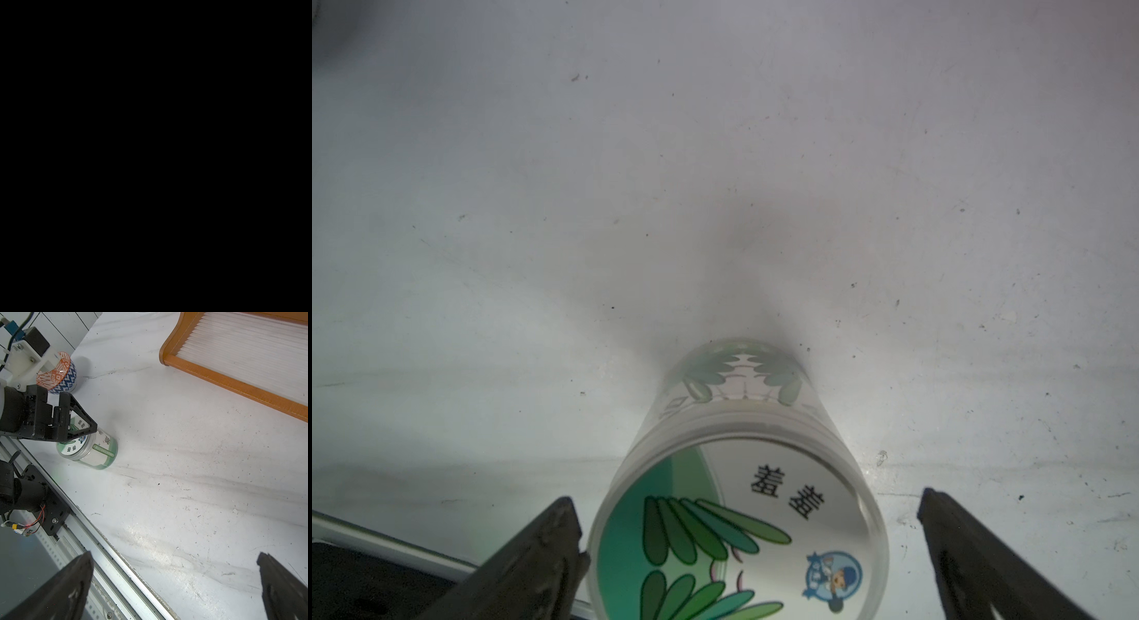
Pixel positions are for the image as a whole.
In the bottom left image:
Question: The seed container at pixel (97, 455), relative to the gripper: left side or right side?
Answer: left

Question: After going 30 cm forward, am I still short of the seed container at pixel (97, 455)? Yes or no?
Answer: no

